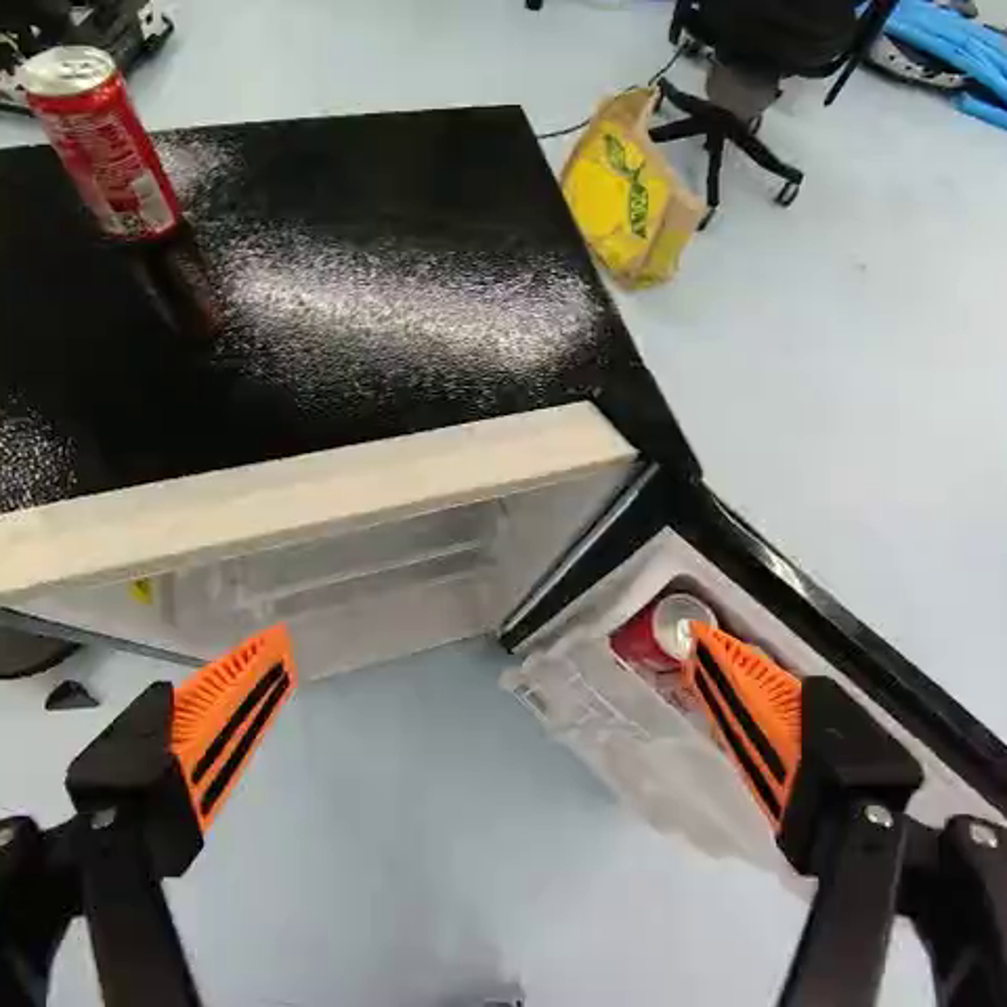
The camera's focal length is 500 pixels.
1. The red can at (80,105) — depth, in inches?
11.4 inches.
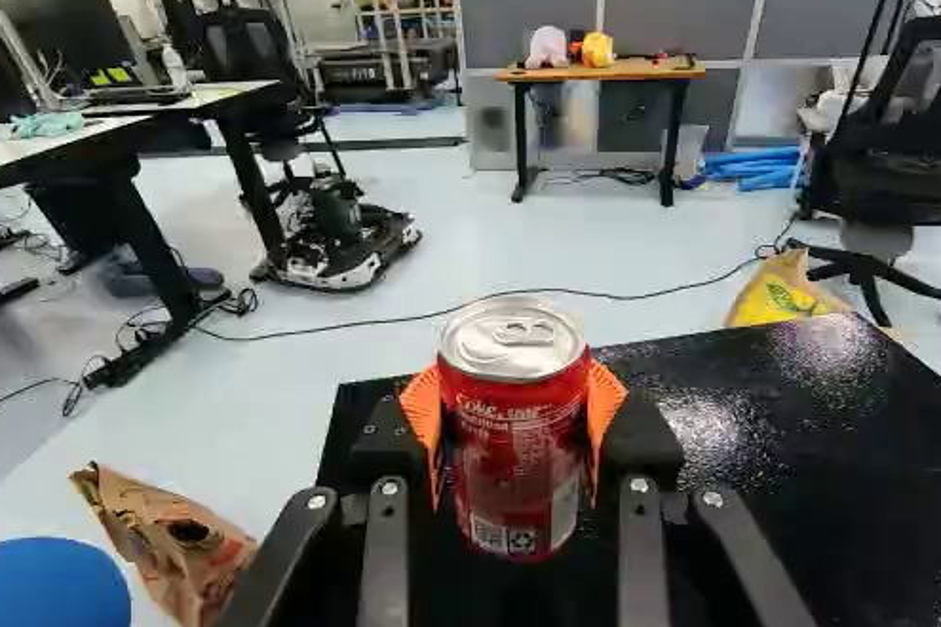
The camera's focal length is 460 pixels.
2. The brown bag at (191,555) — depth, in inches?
31.1 inches.
